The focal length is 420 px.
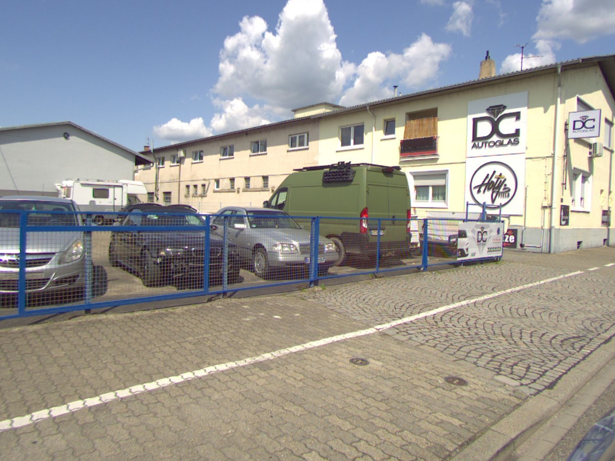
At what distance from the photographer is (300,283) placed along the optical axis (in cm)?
802

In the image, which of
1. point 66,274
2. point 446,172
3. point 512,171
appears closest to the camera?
point 66,274

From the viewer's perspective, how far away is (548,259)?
14970mm

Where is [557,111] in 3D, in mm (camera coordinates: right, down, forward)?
(9941, -4599, 17638)

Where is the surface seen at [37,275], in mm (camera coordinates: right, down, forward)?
(-3449, 560, 5120)

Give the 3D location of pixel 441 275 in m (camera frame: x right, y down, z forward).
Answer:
(3.07, 0.99, 10.05)

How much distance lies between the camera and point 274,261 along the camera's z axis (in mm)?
8346

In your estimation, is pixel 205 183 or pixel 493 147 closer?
pixel 493 147

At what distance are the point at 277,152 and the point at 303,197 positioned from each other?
60.3 feet

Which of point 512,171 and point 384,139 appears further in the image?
point 384,139

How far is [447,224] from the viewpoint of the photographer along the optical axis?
15.3 meters

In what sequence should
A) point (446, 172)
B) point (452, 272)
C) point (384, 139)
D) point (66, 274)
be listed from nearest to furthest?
point (66, 274) → point (452, 272) → point (446, 172) → point (384, 139)

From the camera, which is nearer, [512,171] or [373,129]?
[512,171]

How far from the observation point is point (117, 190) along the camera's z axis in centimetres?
2589

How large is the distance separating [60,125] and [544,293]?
3221 cm

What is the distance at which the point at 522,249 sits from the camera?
18.6 metres

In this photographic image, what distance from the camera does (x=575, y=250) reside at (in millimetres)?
18253

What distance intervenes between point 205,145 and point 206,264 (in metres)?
32.0

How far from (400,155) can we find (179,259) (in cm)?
1775

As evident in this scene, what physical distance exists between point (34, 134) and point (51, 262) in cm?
2903

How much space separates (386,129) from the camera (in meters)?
23.4

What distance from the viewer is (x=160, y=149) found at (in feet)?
138

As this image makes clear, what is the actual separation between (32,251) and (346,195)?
7181mm
